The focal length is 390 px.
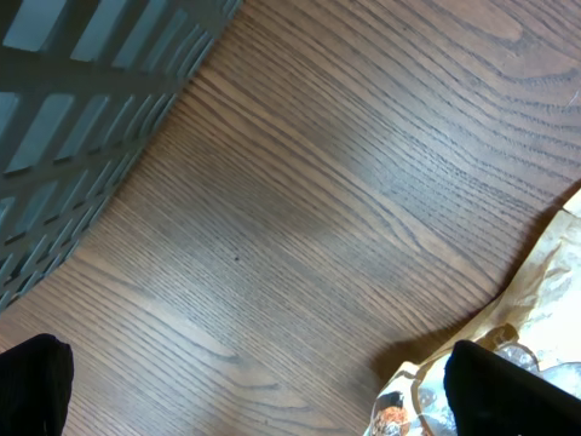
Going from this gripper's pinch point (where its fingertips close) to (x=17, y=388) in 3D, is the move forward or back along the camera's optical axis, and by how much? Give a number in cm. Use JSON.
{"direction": "back", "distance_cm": 2.1}

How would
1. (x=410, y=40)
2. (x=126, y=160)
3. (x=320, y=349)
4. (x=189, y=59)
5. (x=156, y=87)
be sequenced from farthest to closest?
(x=320, y=349)
(x=410, y=40)
(x=126, y=160)
(x=189, y=59)
(x=156, y=87)

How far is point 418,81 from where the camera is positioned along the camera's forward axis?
0.249 m

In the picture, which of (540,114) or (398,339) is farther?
(398,339)

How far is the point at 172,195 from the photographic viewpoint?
27.6 cm

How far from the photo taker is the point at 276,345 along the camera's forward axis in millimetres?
299

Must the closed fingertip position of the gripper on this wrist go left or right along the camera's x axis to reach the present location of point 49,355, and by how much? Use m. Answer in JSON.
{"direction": "left", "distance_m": 0.045}

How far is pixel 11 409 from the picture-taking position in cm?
7.3

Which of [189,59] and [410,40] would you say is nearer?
[189,59]

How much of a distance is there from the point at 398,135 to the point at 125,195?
0.636ft

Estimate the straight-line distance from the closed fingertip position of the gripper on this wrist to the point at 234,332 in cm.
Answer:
21.3

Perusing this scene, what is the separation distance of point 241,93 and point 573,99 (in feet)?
0.655

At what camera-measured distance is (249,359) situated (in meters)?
0.303

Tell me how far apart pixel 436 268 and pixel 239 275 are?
137 mm

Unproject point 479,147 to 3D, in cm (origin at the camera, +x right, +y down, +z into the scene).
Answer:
(11.7, -4.4, 25.6)

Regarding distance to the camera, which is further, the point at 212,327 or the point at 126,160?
the point at 212,327

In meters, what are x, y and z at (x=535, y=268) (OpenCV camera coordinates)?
(0.155, 0.032, 0.263)

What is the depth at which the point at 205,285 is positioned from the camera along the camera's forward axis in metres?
0.290

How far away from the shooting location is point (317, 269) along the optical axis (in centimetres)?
28.2

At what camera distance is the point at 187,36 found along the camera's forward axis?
16.1 cm

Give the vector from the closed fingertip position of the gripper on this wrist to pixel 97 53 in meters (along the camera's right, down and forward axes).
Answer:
(-0.044, -0.080, 0.011)

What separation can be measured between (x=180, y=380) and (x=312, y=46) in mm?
269

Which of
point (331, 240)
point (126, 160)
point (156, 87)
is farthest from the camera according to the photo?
point (331, 240)

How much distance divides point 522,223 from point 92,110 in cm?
25.9

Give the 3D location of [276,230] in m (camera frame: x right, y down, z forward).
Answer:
(-0.010, 0.009, 0.277)

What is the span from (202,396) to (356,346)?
0.431ft

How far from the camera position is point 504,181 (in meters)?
0.260
